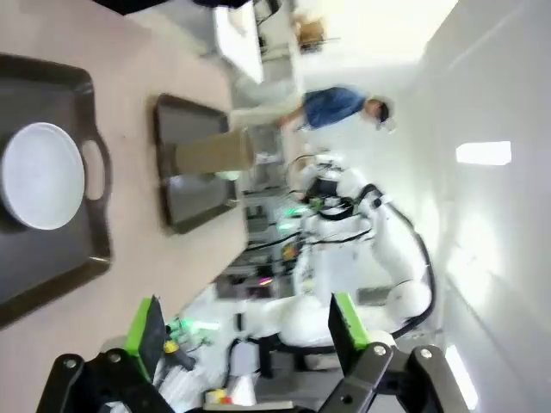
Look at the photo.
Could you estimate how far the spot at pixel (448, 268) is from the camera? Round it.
~142 in.
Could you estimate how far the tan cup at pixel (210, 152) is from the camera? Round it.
~24 in.
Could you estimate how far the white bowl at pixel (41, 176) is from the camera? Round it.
~11 in.
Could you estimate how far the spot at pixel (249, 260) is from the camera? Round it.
~102 in.
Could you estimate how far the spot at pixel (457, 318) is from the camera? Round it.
~127 in.
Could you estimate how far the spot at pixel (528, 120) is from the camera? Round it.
~68 in.
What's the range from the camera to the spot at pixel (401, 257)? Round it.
~34 in.
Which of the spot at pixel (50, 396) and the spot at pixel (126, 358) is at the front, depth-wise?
The spot at pixel (50, 396).
